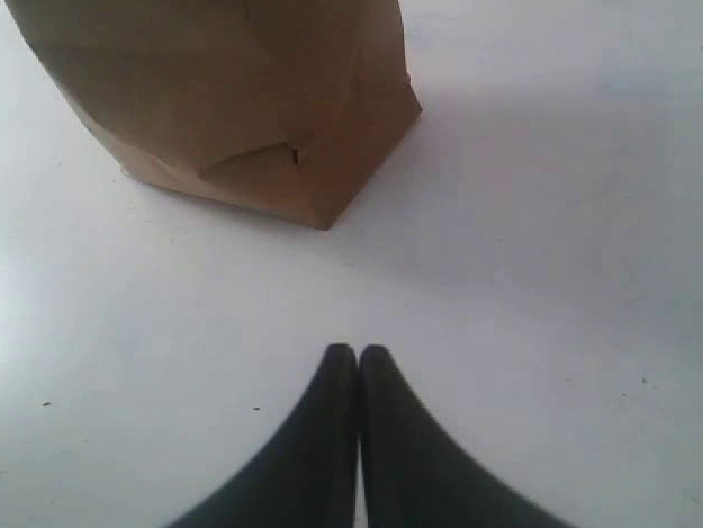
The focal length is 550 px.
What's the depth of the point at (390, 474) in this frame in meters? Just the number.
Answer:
0.072
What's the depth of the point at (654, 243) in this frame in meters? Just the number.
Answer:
0.294
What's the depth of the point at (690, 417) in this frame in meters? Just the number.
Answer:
0.228
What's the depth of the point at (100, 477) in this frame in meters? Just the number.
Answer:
0.247
